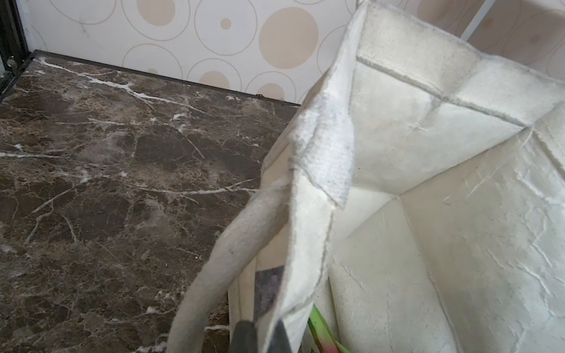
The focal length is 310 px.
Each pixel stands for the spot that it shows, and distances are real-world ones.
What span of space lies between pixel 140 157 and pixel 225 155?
0.388 feet

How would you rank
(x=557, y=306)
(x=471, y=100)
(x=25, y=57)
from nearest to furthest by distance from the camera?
(x=471, y=100) → (x=557, y=306) → (x=25, y=57)

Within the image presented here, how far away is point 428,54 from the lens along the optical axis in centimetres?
17.4

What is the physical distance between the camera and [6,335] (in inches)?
9.80

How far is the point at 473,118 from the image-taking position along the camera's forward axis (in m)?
0.20

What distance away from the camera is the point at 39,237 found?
0.989 ft

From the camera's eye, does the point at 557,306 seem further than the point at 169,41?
No

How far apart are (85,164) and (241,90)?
31.3 centimetres

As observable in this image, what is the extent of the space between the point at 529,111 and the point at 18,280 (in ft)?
1.39

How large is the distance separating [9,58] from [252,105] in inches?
15.70

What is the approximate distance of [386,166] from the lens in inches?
10.33

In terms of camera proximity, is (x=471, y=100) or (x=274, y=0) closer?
(x=471, y=100)

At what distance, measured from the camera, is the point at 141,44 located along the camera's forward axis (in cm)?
50.4

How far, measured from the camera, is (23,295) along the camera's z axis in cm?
26.9

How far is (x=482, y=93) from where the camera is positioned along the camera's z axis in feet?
0.62

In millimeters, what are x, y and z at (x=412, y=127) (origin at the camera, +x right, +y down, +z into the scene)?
(84, -31, 213)

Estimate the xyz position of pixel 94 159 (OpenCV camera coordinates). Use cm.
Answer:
(-23.8, -2.0, 37.5)
